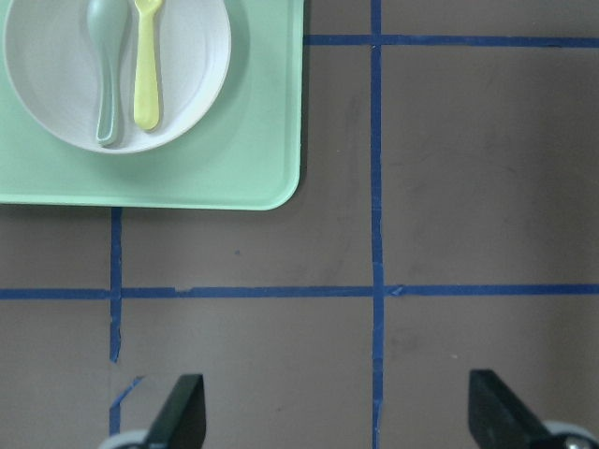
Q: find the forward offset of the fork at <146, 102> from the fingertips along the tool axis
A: 25.1 centimeters
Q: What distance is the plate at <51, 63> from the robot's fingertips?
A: 39.7 centimeters
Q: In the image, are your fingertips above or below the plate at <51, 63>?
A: below
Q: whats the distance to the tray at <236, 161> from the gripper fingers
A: 28.6 centimeters
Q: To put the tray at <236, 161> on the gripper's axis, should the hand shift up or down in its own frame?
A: up
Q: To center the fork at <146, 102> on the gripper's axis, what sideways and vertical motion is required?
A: 15.6 centimeters to the left / 14.5 centimeters up
